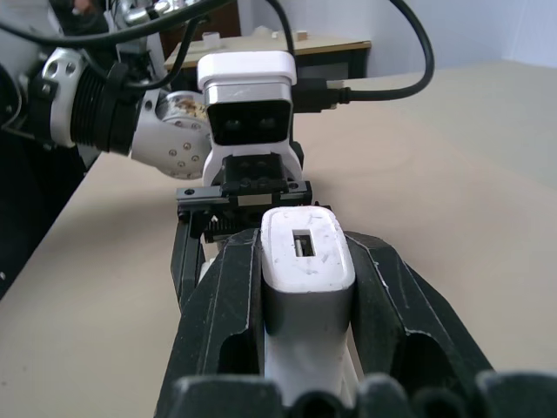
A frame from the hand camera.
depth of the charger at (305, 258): 83 mm.
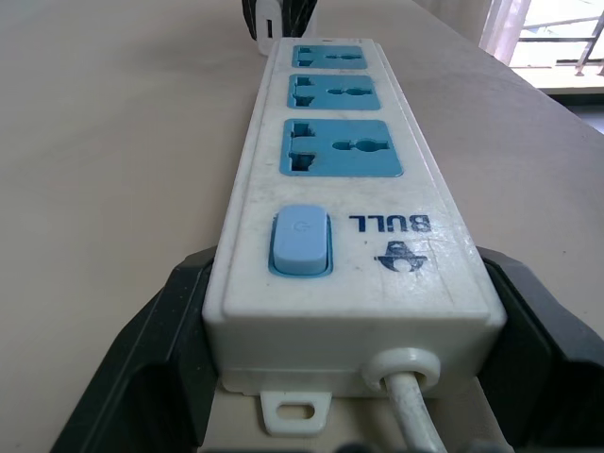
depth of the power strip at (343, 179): 94 mm.
